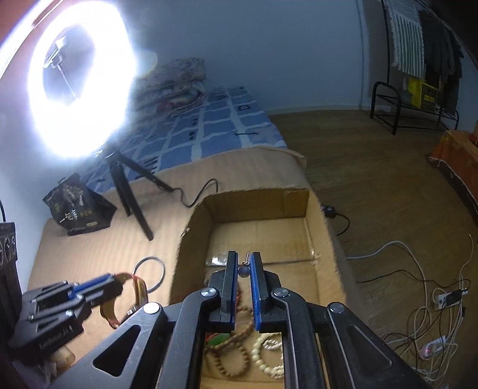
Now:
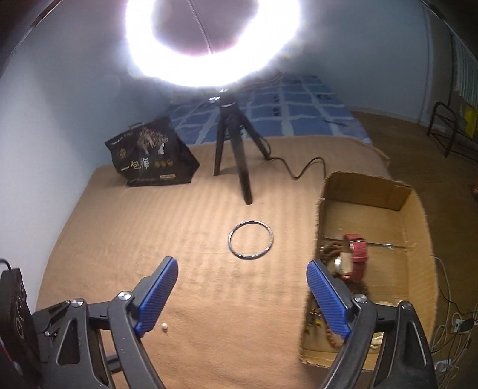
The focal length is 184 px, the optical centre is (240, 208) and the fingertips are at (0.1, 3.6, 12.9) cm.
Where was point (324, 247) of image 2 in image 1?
[208, 276]
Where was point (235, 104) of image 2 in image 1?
[115, 153]
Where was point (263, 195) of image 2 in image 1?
[161, 229]
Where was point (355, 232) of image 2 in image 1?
[244, 253]
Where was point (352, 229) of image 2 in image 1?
[240, 251]
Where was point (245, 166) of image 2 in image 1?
[137, 206]
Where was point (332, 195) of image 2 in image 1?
[216, 218]
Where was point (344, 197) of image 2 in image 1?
[230, 217]
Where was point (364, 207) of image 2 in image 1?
[257, 223]
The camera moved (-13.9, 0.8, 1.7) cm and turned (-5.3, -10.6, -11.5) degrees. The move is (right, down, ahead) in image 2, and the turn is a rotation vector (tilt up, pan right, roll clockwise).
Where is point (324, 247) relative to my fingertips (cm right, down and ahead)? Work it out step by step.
Match in image 1: (208, 276)
Lens distortion: too large to triangulate
Estimated depth ≈ 24.5 cm
Right of the camera ≈ 12.2 cm
Down from the camera ≈ 5.7 cm
Offset = (right, down, depth) − fingertips = (12.2, 5.7, 24.5) − (0.1, 3.6, 12.9) = (12.1, 2.1, 11.6) cm
Between the fingers? no
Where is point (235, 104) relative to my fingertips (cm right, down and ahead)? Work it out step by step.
Match in image 1: (115, 153)
Lens distortion: too large to triangulate
Estimated depth ≈ 26.9 cm
Right of the camera ≈ -0.8 cm
Down from the camera ≈ -17.1 cm
Offset = (right, down, depth) − fingertips = (-0.8, -17.1, 26.9) − (0.1, 3.6, 12.9) = (-0.9, -20.7, 14.0) cm
Between the fingers? no
